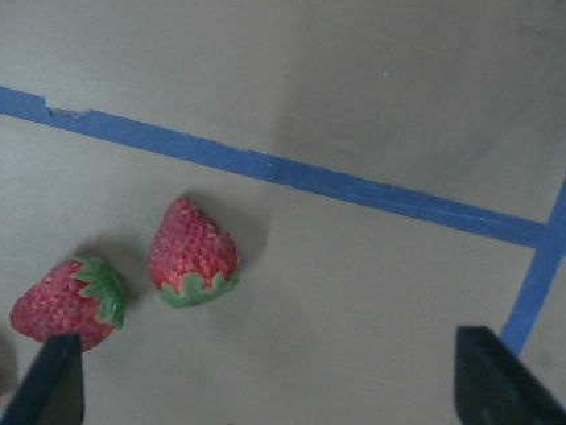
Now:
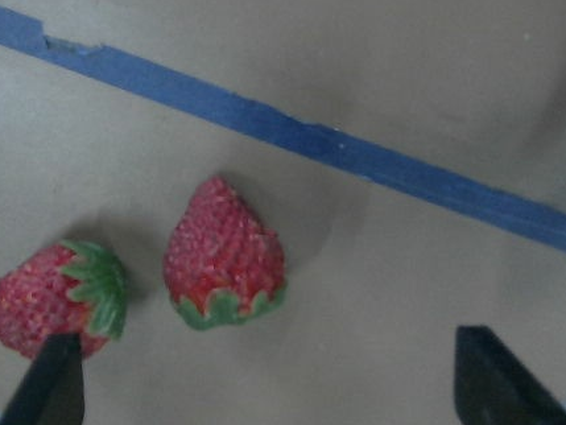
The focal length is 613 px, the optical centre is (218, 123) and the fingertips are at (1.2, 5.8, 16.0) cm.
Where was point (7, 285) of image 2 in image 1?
[34, 293]
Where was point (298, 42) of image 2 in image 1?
[229, 94]
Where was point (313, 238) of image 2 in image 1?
[257, 234]
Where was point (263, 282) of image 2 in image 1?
[220, 266]
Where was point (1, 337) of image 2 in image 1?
[33, 333]
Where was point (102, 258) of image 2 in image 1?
[102, 266]
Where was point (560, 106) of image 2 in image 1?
[417, 120]
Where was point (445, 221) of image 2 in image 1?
[351, 211]
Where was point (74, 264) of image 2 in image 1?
[82, 271]
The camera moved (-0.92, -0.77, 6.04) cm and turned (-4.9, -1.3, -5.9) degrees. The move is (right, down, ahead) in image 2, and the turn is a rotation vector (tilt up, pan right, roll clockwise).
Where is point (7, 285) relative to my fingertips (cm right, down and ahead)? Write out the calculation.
Match in image 1: (34, 293)
Lens distortion: small
Without the rotation = (34, 293) rotated by (4.9, 1.3, 5.9) degrees = (39, 218)
Parallax in y = 218 - 285 = -67 px
Pixels from centre = 218 - 123 = 95 px
Depth = (focal length * move down - pixels from centre * move ahead) / parallax = (613 * (-0.77) - 95 * 6.04) / (-67) = (-472.01 - 573.8) / (-67) = -1045.81 / (-67) = 15.6 cm
Right of the camera = (x - centre x) * depth / focal length = (7 - 218) * 15.6 / 613 = -5.4 cm
Down from the camera = (y - centre y) * depth / focal length = (285 - 123) * 15.6 / 613 = 4.1 cm
Offset = (right, down, depth) - fingertips = (-5.4, 4.1, 15.6) - (1.2, 5.8, 16.0) = (-6.6, -1.7, -0.4) cm
Between the fingers? no
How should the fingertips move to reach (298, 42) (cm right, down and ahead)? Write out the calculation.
Match in image 1: (229, 94)
Lens distortion: small
Without the rotation = (229, 94) rotated by (4.9, 1.3, 5.9) degrees = (249, 43)
Parallax in x = 249 - 298 = -49 px
Pixels from centre = 249 - 218 = 31 px
Depth = (focal length * move right - pixels from centre * move ahead) / parallax = (613 * (-0.92) - 31 * 6.04) / (-49) = (-563.96 - 187.24) / (-49) = -751.2 / (-49) = 15.3 cm
Right of the camera = (x - centre x) * depth / focal length = (298 - 218) * 15.3 / 613 = 2.0 cm
Down from the camera = (y - centre y) * depth / focal length = (42 - 123) * 15.3 / 613 = -2.0 cm
Offset = (right, down, depth) - fingertips = (2.0, -2.0, 15.3) - (1.2, 5.8, 16.0) = (0.8, -7.8, -0.7) cm
Between the fingers? no
